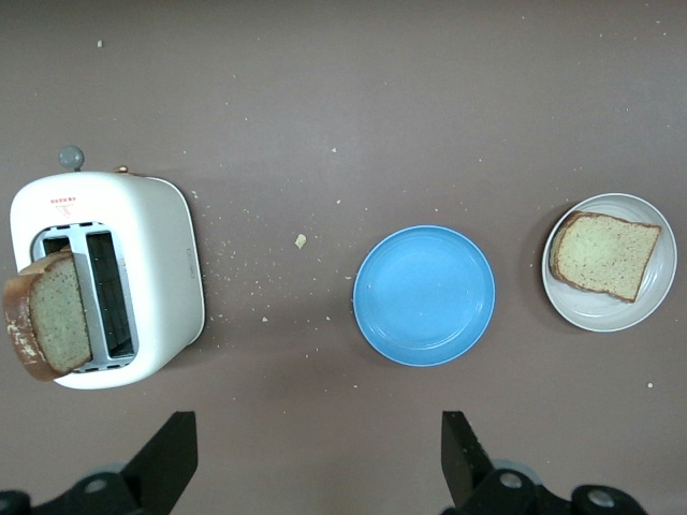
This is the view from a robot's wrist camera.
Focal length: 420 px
> To reach the toaster, what x, y, z offset in inches should be added to the fingertip position? Axes are the camera's: x right, y down, z forward.
-8.3, -3.9, 9.7
> Using the camera's axis convention (x right, y down, z forward), give the vector in inches that goes from the gripper's fingertips to the bread slice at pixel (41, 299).
-10.0, -1.2, 7.6
